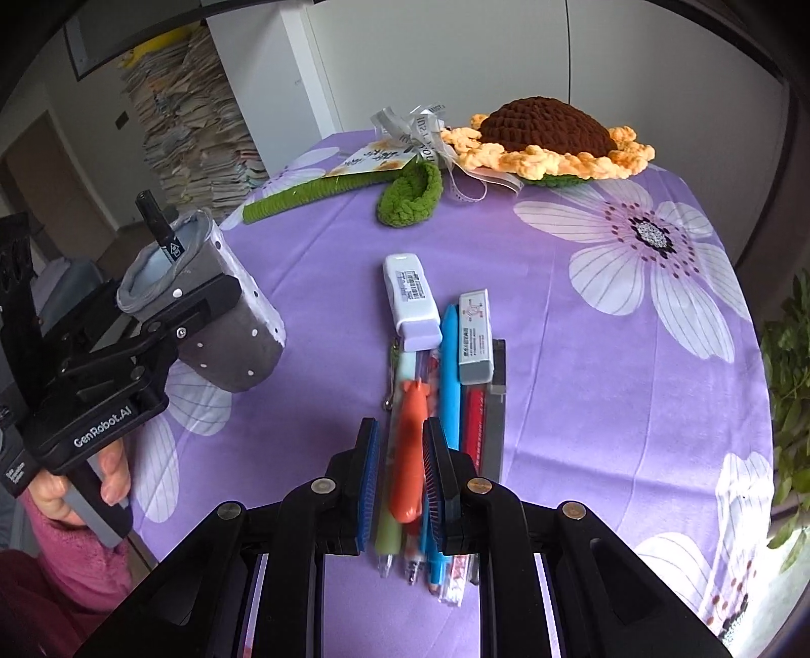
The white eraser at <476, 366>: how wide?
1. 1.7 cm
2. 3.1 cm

1. 1.7 cm

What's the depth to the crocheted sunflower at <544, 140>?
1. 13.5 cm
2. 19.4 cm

2. 19.4 cm

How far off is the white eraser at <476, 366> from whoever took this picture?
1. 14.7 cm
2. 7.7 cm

1. 14.7 cm

